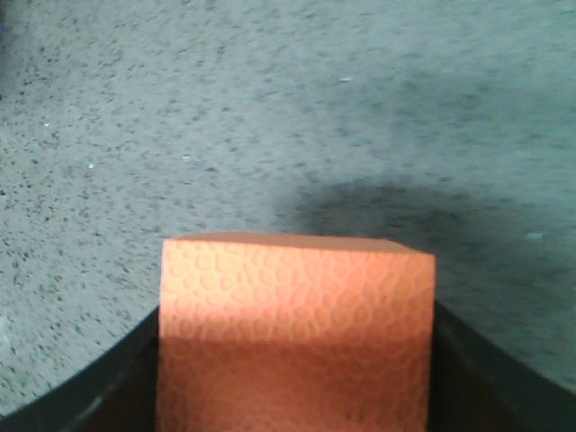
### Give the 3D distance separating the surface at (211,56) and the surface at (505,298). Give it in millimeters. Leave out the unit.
180

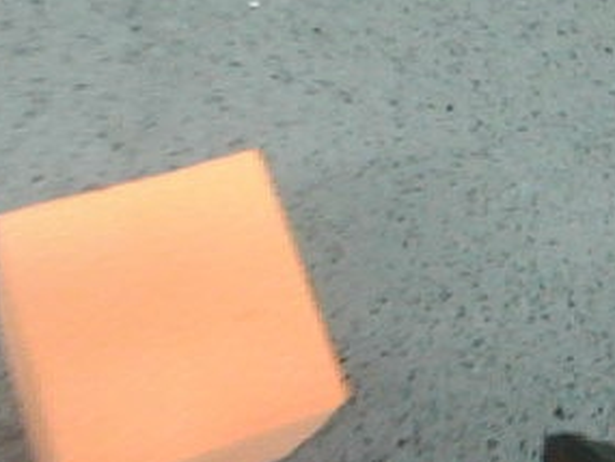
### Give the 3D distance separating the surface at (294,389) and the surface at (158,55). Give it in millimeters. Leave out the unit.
133

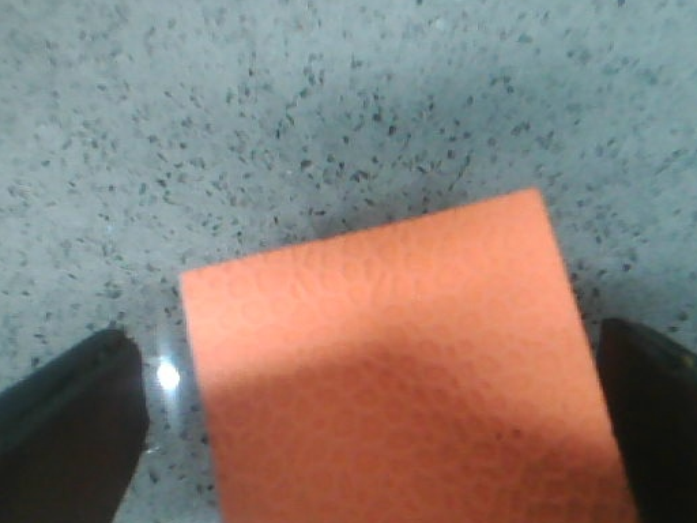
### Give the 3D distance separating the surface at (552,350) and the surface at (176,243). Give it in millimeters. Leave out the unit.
104

